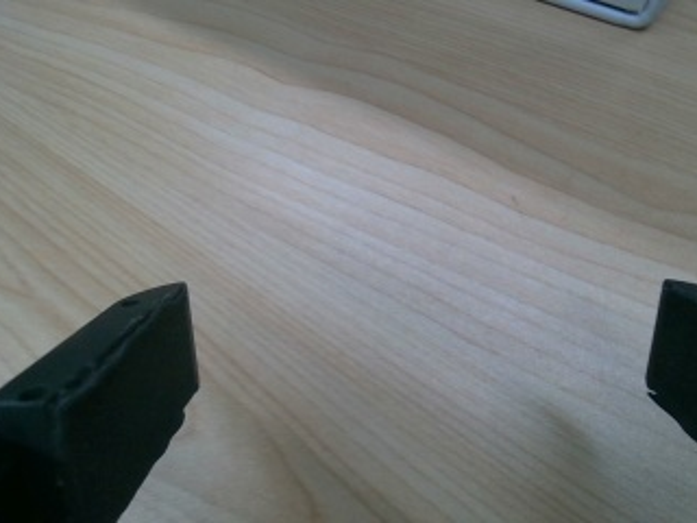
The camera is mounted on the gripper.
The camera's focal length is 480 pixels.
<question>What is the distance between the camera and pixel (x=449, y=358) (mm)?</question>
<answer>120 millimetres</answer>
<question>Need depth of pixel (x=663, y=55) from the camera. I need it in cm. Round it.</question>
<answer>17 centimetres</answer>
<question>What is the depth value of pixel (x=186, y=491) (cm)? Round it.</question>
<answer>11 centimetres</answer>
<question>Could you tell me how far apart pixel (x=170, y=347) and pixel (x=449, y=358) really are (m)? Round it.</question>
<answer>0.07 metres</answer>
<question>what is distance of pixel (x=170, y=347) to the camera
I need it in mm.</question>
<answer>76 millimetres</answer>
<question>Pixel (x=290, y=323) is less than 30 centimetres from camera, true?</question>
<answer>Yes</answer>
